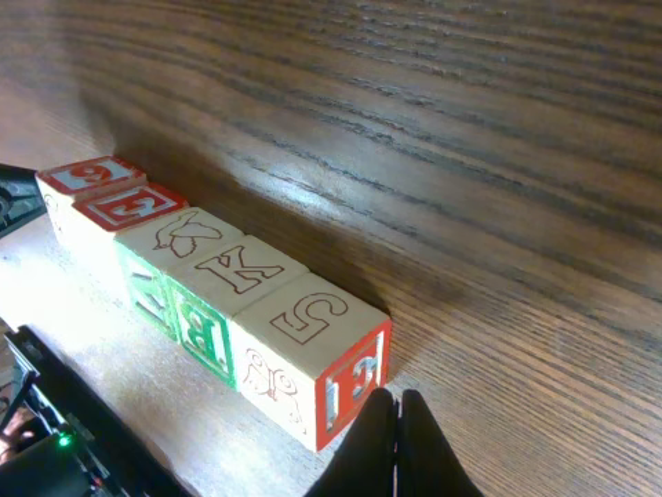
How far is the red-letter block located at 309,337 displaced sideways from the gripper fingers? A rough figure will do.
2cm left
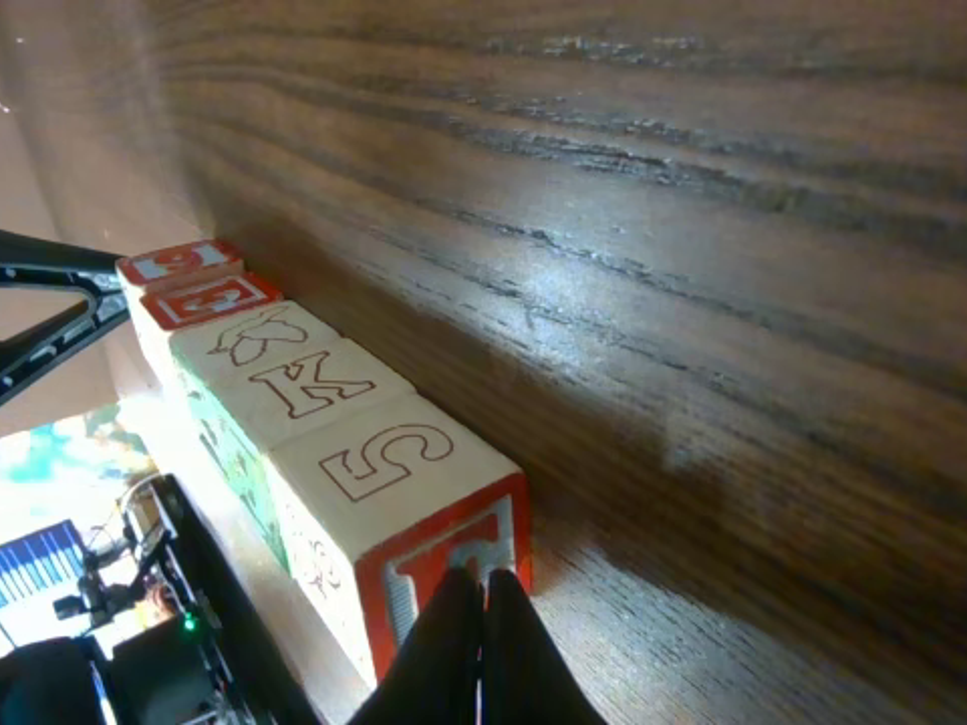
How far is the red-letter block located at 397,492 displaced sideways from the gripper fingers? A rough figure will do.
1cm left
